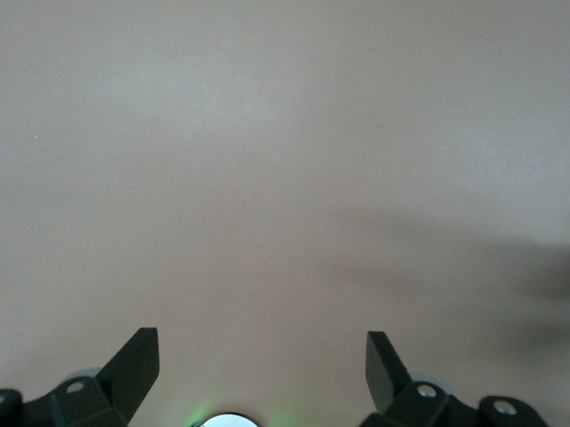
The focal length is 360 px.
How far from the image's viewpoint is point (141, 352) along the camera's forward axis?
13.2 centimetres

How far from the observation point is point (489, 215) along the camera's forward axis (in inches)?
24.28

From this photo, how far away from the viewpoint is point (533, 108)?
1.916ft

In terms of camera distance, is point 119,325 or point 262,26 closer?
point 262,26

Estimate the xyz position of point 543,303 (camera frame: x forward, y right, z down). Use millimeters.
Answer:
(636, 469, 164)

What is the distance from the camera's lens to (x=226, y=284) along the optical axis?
66.5 centimetres

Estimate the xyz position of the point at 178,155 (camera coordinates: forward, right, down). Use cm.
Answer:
(63.1, -19.0, -10.3)

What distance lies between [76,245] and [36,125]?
23.0 centimetres

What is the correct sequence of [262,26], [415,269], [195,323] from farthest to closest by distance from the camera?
[195,323] > [415,269] > [262,26]

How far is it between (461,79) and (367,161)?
0.659 ft

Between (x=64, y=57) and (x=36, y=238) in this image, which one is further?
(x=36, y=238)

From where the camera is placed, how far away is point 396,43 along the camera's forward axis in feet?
1.91

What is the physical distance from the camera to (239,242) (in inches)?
25.61

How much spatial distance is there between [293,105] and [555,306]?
0.59 meters

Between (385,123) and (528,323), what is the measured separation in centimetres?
45.2

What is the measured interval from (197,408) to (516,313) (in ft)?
2.11

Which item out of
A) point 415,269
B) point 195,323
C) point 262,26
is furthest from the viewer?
point 195,323

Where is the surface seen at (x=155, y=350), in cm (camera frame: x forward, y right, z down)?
(14.9, -5.5, 5.8)

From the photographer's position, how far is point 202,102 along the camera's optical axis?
614 mm

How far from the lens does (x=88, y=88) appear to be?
2.037 feet

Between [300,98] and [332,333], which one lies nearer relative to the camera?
[300,98]

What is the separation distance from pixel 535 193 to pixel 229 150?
1.759 ft

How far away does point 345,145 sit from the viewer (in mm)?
612
